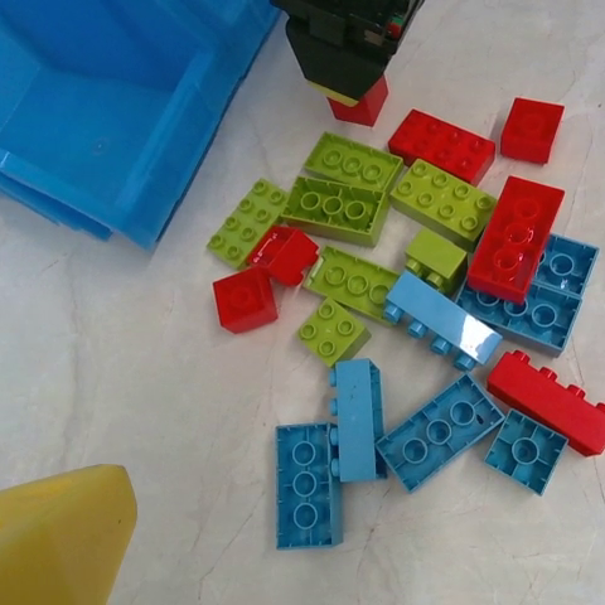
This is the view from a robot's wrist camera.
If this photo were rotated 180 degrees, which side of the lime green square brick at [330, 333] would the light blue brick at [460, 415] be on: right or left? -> Left.
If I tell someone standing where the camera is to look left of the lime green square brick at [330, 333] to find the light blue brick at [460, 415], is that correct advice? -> No.
